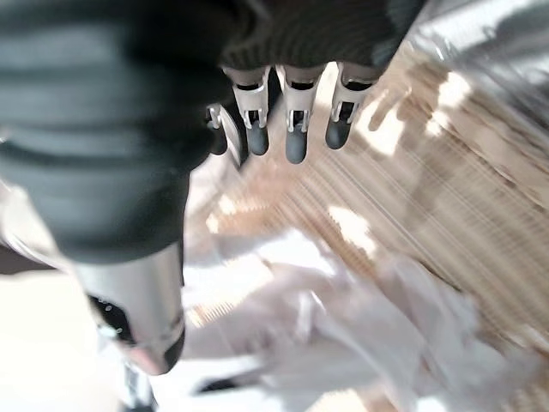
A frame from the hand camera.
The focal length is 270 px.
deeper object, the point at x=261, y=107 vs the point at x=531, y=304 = point at x=531, y=304
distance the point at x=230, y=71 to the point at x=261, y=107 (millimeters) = 47
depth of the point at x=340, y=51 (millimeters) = 74
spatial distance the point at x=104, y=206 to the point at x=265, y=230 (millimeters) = 309
